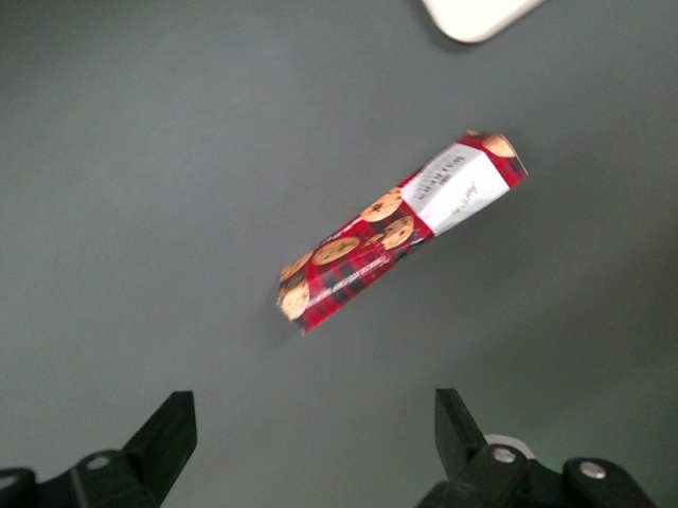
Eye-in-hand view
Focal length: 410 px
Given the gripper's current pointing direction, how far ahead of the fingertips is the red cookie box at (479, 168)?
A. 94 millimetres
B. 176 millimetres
B
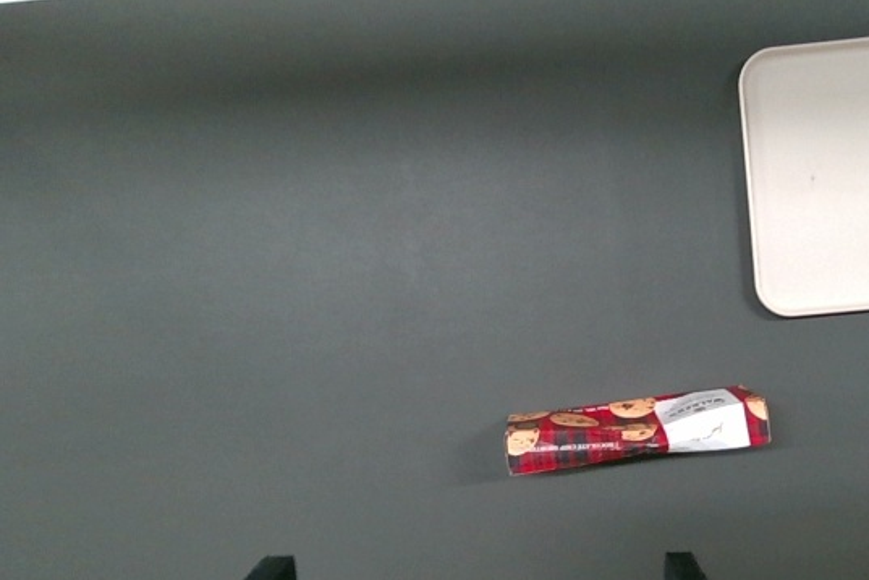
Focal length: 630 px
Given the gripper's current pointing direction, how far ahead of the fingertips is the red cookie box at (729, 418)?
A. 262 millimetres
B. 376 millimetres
B
